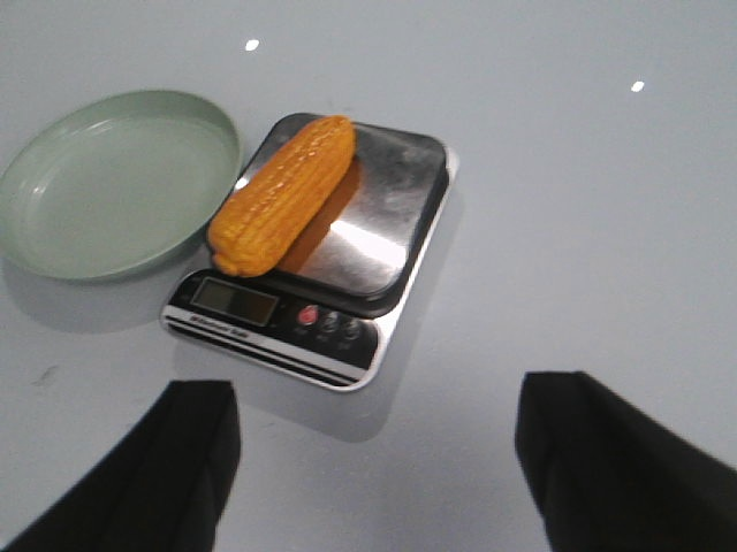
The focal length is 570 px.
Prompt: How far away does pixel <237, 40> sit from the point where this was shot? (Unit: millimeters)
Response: Close to 564 mm.

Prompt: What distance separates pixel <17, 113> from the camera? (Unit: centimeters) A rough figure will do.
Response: I'd estimate 54 cm.

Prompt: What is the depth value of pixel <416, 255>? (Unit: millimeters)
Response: Estimated at 354 mm.

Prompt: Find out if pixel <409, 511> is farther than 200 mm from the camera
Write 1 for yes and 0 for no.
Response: 1

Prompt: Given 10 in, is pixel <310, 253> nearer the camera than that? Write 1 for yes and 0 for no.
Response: 0

